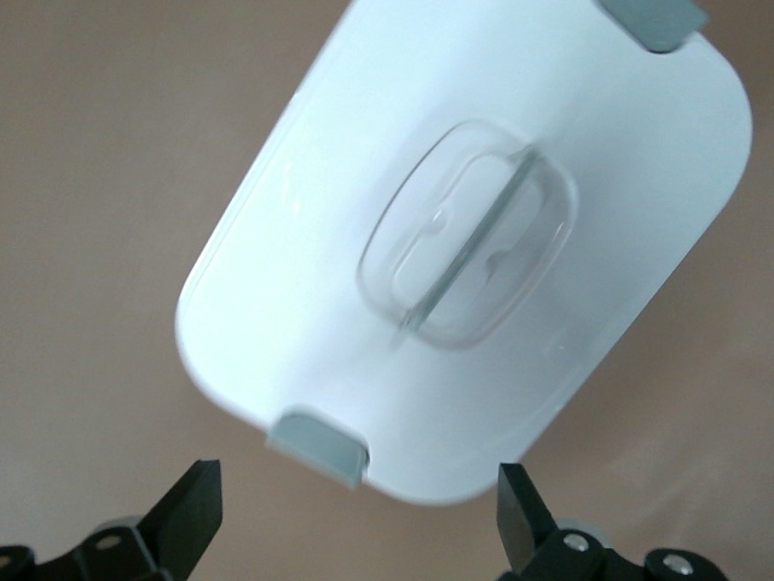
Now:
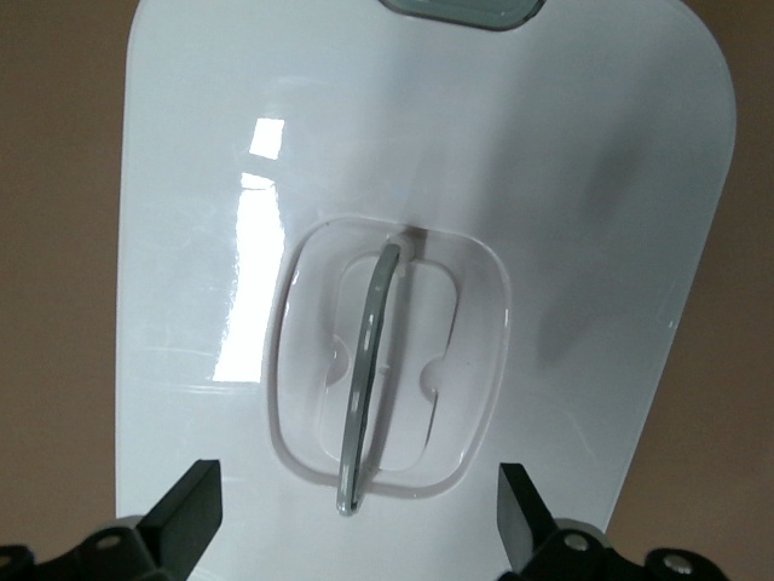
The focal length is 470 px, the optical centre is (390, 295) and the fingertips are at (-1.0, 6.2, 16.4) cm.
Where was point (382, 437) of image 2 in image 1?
[443, 293]
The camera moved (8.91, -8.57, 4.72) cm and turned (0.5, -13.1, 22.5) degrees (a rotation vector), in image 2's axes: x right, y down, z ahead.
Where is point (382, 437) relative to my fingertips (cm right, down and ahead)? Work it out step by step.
In image 1: (443, 293)
Lens distortion: small
Without the rotation = (443, 293) rotated by (-0.5, 13.1, -22.5) degrees = (549, 254)
Disparity in y = 254 − 437 = -183 px
Pixels from centre = 254 − 295 = -41 px
Depth = (focal length × move down − pixels from centre × move ahead) ÷ disparity = (470 × (-8.57) − (-41) × 4.72) ÷ (-183) = (-4027.9 − (-193.52)) ÷ (-183) = -3834.38 ÷ (-183) = 21.0 cm
Right of the camera = (x − centre x) × depth ÷ focal length = (382 − 390) × 21.0 ÷ 470 = -0.4 cm
Down from the camera = (y − centre y) × depth ÷ focal length = (437 − 295) × 21.0 ÷ 470 = 6.3 cm
Offset = (right, down, depth) − fingertips = (-0.4, 6.3, 21.0) − (-1.0, 6.2, 16.4) = (0.6, 0.1, 4.6) cm
Is that point where the fingertips would close? no
